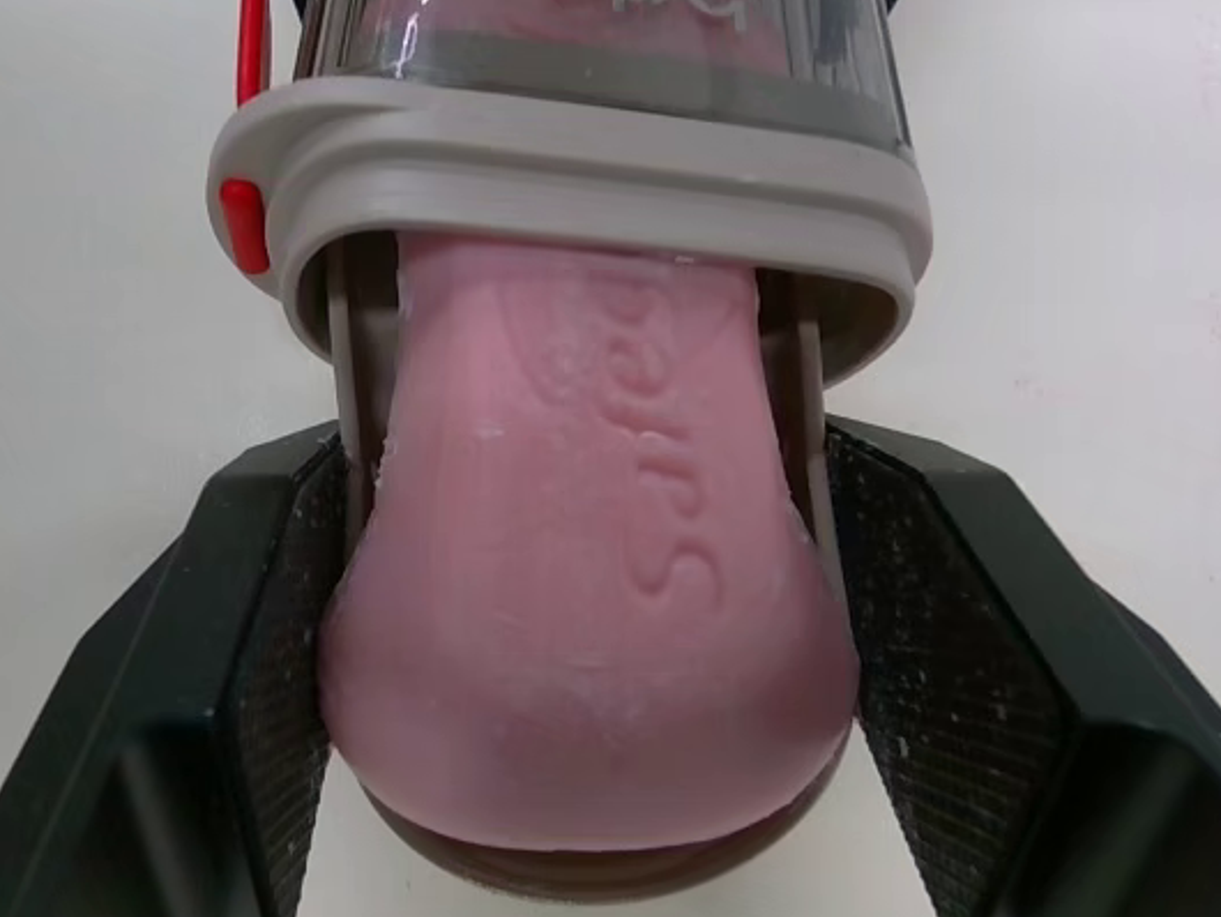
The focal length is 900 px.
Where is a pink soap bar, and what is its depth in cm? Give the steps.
Pixel: (586, 634)
Opposite edges: (571, 849), (627, 257)
Size in pixels = √((627 - 571)² + (849 - 257)²) = 595 px
Physical size ≈ 5.0 cm
Depth = focal length × physical size / size in pixels = 900 × 5.0 / 595 = 7.6 cm
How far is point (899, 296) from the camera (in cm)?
8.7
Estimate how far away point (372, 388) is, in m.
0.091
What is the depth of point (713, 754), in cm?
7.1
